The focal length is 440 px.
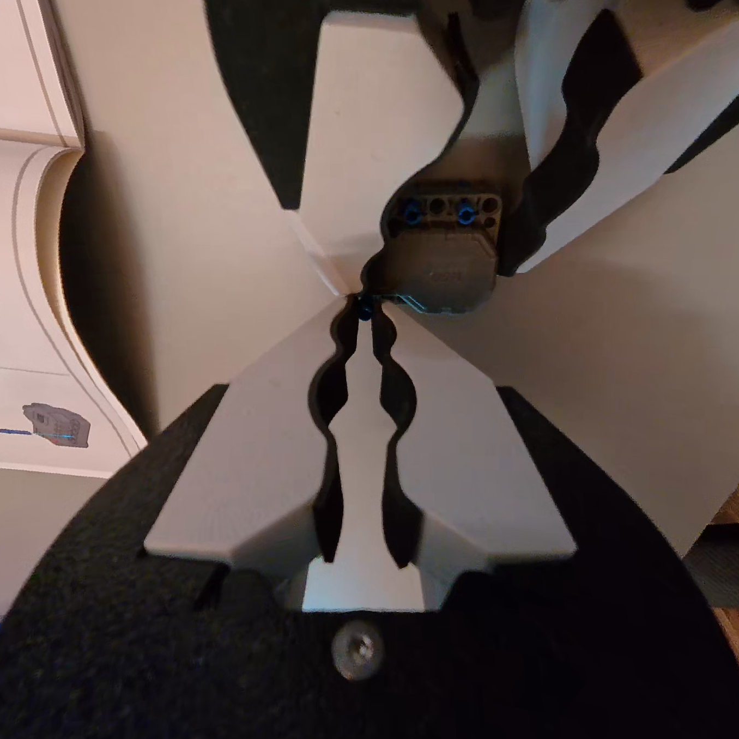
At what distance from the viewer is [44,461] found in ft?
0.759

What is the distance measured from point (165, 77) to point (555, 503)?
156 mm

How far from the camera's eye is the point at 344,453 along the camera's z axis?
0.751ft

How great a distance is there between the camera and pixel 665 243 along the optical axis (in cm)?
15.8

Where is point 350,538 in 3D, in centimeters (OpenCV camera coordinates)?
(-1.3, 10.3, 27.5)

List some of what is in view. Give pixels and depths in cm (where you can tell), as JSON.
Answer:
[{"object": "white table", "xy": [156, 52], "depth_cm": 12.6}, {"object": "small blue pin", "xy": [364, 308]}]

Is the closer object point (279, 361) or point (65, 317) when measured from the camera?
point (279, 361)

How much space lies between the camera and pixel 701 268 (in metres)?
0.164

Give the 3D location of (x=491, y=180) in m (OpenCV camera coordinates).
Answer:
(0.040, -0.064, 0.146)

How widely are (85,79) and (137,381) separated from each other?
0.400ft

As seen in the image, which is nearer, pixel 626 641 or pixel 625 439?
pixel 626 641

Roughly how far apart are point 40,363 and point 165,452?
4.55 inches

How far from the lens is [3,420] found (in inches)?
7.75

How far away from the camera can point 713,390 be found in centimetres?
19.8

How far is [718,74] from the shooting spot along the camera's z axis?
7.3 cm

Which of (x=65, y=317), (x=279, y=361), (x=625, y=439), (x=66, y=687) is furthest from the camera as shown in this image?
(x=625, y=439)

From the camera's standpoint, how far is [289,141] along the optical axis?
0.231 feet
